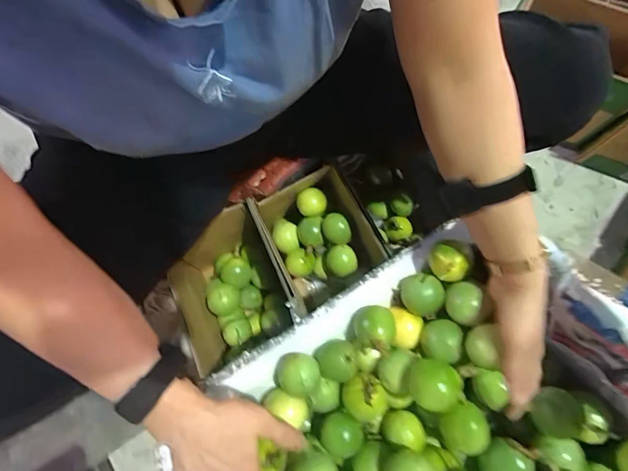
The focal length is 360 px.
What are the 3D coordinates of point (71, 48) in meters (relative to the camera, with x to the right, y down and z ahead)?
(-0.133, -0.102, 0.200)

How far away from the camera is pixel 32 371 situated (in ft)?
1.013

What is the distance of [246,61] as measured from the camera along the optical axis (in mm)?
265

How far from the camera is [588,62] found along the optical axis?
1.146ft

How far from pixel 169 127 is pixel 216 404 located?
0.238 metres

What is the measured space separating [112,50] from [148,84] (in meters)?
0.030

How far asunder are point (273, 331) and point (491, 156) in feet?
1.346

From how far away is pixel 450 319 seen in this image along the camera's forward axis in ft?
1.349

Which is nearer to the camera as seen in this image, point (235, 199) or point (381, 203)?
point (235, 199)

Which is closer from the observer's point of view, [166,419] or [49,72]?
[49,72]

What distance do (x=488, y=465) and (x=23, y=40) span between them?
50.8 cm

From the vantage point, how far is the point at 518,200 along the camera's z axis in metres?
0.324

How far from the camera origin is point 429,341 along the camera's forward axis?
40.8 centimetres

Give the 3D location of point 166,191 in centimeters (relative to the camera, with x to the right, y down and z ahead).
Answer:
(-17.2, -5.1, 42.3)

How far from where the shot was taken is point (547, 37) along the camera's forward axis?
1.148 ft

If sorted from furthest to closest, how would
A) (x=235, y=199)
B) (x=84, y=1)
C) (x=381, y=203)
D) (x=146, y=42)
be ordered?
1. (x=381, y=203)
2. (x=235, y=199)
3. (x=146, y=42)
4. (x=84, y=1)

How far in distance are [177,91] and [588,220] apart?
78.3 cm

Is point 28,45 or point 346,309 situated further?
point 346,309

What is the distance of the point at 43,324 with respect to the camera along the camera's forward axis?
0.834 ft

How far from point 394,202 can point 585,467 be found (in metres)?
0.420

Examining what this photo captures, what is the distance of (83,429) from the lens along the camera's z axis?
0.541m

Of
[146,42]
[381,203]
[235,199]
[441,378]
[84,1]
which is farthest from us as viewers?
[381,203]

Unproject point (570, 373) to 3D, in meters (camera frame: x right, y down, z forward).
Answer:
(0.288, 0.154, 0.404)
